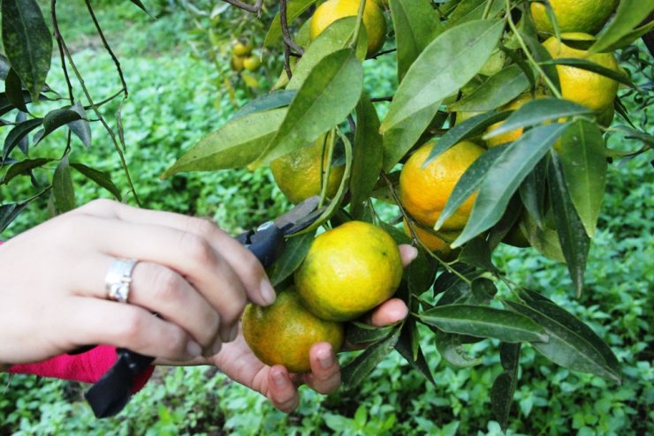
the spot at (326,366) distance to camera: 70.2 centimeters
the spot at (317,262) range from camera: 66.0 centimeters
estimated depth of the pruning shears: 56.9 centimeters
distant one of the spot at (280,314), the silver ring: the spot at (280,314)
the green leaf at pixel (567,223) camera depth: 58.5 centimeters
the spot at (589,354) observed depth: 62.8 centimeters
